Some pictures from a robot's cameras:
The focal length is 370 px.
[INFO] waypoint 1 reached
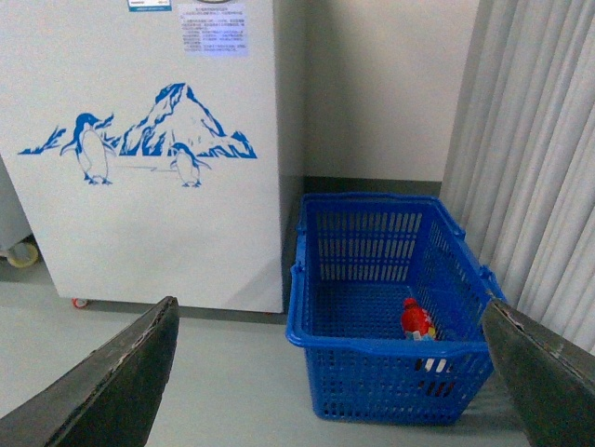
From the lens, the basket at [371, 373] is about 58 centimeters away.
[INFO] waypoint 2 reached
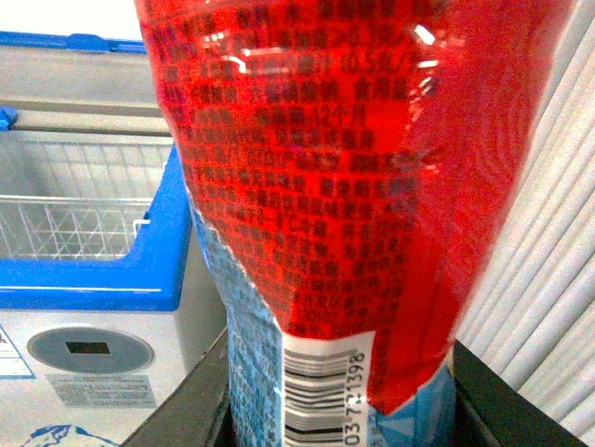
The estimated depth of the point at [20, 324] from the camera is 31 centimeters.
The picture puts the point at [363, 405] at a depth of 6 centimeters.
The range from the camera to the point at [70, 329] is 31 centimeters.
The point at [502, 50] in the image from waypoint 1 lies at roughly 75 centimeters from the camera.
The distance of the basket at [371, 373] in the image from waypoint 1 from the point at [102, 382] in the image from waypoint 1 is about 57 centimeters.
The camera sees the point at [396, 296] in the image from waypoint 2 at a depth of 6 centimeters.
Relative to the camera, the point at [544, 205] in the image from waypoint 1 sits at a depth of 60 centimeters.
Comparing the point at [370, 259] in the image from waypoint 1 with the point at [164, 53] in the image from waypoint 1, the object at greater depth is the point at [370, 259] in the image from waypoint 1.
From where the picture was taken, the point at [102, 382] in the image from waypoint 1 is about 7 centimeters away.
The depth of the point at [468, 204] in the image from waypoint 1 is 92 centimeters.
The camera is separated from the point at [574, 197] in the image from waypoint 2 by 42 centimeters.
